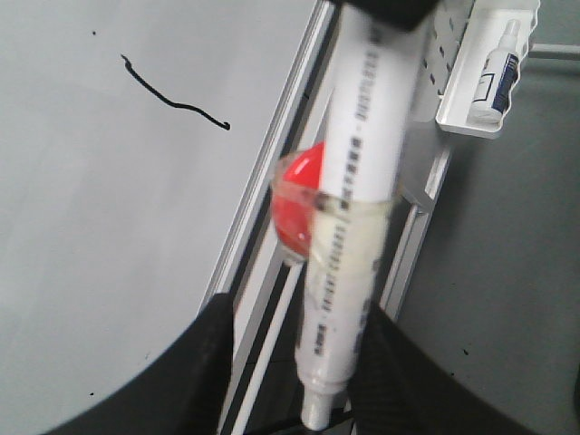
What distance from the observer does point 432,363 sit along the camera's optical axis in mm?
85

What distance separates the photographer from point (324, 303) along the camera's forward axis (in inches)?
3.58

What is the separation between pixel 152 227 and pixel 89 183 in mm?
48

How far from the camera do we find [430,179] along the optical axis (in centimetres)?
66.9

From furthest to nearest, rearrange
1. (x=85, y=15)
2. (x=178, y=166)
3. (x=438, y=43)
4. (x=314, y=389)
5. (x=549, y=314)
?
1. (x=549, y=314)
2. (x=438, y=43)
3. (x=178, y=166)
4. (x=85, y=15)
5. (x=314, y=389)

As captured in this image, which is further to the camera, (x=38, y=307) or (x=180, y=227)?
(x=180, y=227)

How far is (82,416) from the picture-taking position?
62 mm

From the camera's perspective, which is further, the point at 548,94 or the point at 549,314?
the point at 548,94

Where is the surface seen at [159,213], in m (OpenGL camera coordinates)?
(-0.075, -0.008, -0.256)

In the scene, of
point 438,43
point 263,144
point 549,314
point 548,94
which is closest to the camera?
point 263,144

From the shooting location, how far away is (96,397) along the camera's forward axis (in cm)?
25.2

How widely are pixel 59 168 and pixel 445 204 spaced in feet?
3.15

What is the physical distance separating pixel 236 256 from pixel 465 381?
816 millimetres

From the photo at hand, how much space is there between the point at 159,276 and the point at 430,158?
18.63 inches

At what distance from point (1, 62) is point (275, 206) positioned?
0.474 ft

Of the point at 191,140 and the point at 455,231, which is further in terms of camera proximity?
the point at 455,231

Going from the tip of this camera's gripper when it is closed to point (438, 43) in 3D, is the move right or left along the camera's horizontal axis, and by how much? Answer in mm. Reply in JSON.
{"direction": "right", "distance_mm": 184}

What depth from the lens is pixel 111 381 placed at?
258 mm

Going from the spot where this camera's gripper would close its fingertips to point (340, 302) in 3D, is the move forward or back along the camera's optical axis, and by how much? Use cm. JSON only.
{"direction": "back", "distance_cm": 2.7}

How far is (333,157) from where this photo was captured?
78 mm

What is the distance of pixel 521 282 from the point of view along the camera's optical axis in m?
0.94

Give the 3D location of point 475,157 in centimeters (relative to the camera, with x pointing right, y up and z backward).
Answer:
(42.7, 9.8, -104.0)

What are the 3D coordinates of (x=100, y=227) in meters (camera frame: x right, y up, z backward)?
(-0.097, -0.014, -0.228)

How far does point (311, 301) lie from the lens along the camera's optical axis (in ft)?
0.31

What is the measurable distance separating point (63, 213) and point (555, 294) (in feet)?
3.13

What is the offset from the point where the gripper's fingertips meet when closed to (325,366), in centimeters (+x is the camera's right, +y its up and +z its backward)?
(0.8, -0.3, 1.8)

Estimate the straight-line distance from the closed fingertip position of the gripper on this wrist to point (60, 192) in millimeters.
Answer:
144
